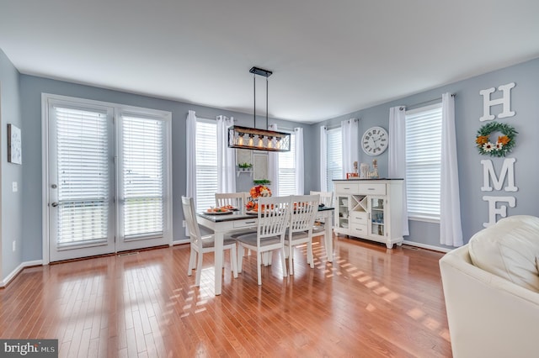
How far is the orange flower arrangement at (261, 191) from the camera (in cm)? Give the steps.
Endpoints: (249, 193), (270, 189)
Real size ≈ 28.5 cm
Size in the image = √((270 − 249)² + (193 − 189)²) = 21 px
Focal length ≈ 250 px
Depth = focal length × real size / size in the image = 250 × 28.5 / 21 = 339.3 cm
